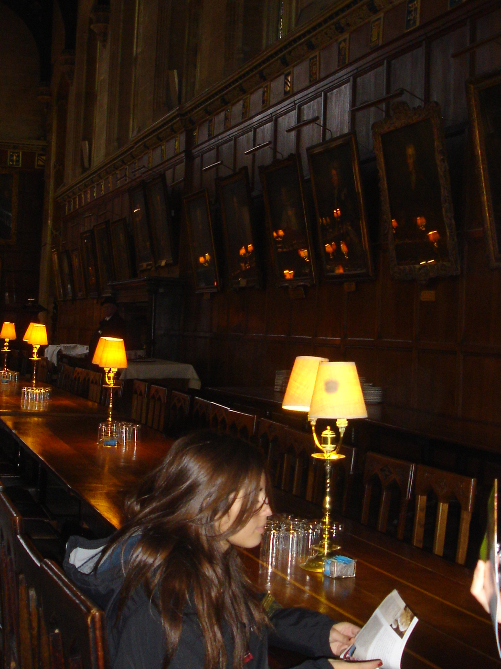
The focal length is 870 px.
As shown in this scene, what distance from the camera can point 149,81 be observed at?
13.4 meters

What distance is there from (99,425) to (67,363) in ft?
29.3

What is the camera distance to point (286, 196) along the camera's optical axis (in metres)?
8.16

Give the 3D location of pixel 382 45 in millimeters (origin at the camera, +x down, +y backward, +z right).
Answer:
(-2344, -6974, 1073)

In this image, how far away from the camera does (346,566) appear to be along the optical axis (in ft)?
8.13

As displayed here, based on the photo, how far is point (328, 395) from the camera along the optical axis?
8.95 ft

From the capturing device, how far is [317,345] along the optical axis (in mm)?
7944

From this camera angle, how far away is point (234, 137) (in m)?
9.87

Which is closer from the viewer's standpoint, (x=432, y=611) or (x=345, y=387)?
(x=432, y=611)

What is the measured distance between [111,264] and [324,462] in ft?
36.9

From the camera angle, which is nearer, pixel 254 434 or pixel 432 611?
pixel 432 611

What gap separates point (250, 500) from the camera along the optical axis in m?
1.74

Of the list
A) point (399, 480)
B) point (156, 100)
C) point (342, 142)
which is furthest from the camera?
point (156, 100)

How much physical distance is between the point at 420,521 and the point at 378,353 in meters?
3.85

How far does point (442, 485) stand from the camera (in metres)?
3.21

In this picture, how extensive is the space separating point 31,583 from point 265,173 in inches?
272

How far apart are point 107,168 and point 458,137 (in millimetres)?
10277

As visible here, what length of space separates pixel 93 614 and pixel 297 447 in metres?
2.95

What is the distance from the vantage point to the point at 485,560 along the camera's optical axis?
50.0 inches

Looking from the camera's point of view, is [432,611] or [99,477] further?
[99,477]

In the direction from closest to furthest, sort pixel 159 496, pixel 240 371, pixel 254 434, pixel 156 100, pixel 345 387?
pixel 159 496 < pixel 345 387 < pixel 254 434 < pixel 240 371 < pixel 156 100

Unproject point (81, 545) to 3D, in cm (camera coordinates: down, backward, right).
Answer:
(47, -196, -38)

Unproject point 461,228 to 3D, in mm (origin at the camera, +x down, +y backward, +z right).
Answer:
(-731, -6022, 1457)
